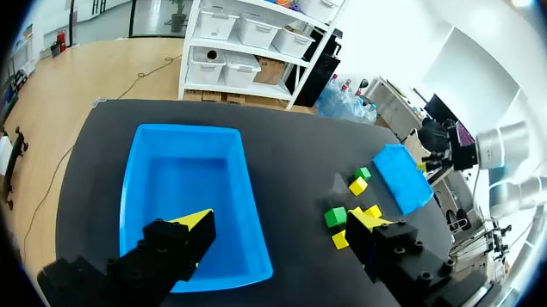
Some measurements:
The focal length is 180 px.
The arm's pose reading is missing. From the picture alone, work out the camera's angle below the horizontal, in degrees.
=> 45
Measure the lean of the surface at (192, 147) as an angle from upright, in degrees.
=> 2
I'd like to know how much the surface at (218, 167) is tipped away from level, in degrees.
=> 2
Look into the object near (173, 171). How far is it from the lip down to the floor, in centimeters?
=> 6.8
